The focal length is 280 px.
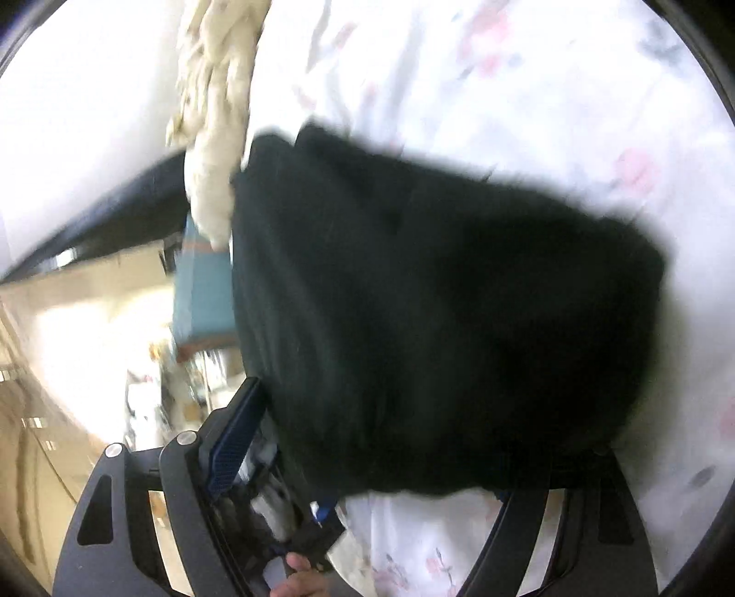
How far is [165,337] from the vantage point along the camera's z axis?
8.868 feet

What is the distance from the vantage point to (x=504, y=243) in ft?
0.251

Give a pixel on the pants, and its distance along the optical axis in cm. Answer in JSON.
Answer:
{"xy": [437, 312], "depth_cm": 8.9}

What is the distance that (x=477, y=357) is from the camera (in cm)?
7.9

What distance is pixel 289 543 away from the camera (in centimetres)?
19.3

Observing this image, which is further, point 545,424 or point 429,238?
point 429,238

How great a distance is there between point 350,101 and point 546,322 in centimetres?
15.9

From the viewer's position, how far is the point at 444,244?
0.292 ft

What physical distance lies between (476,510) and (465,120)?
0.519ft

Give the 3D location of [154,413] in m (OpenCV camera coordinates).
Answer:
(-2.140, 1.134, 2.252)

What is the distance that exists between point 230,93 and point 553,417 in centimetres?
86.5

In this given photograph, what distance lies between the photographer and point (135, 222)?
97.8 cm

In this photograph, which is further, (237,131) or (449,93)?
(237,131)

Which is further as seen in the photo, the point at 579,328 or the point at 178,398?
the point at 178,398

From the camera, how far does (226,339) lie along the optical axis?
1.928ft

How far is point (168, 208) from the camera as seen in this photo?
1.043 meters

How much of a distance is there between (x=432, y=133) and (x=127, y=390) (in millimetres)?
3590

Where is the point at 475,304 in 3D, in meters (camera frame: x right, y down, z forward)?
(0.036, 0.000, 0.082)
